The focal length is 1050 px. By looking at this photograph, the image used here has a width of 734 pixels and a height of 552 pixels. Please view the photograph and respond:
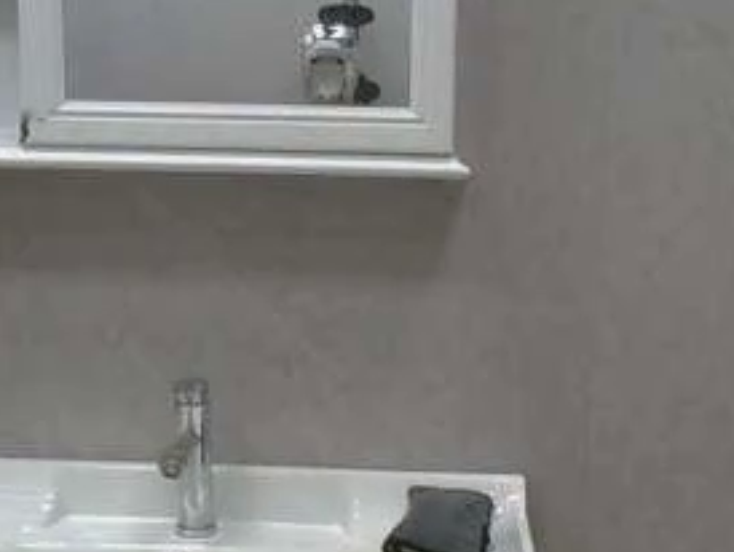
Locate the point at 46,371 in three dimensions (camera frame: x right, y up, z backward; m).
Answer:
(-0.404, -0.123, -1.339)

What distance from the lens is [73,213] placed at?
1.323 m

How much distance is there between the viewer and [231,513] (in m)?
1.301

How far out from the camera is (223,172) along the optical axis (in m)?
1.193

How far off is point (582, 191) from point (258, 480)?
53.7cm

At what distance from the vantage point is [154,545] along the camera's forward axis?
48.32 inches

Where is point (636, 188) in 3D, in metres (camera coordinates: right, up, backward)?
(0.326, 0.104, -1.272)

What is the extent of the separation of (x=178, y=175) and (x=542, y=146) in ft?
1.454

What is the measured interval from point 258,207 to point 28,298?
12.31 inches

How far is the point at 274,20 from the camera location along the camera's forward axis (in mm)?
1231

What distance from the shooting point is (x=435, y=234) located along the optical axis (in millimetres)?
1293

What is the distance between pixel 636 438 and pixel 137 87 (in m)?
0.736

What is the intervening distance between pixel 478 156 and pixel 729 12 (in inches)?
13.41

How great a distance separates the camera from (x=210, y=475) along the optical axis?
1261 mm

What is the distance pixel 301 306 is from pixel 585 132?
1.329 ft

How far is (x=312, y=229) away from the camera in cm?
130.4

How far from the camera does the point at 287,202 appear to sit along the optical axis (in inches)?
51.31

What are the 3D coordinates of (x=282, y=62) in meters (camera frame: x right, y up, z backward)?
(-0.095, 0.239, -1.239)
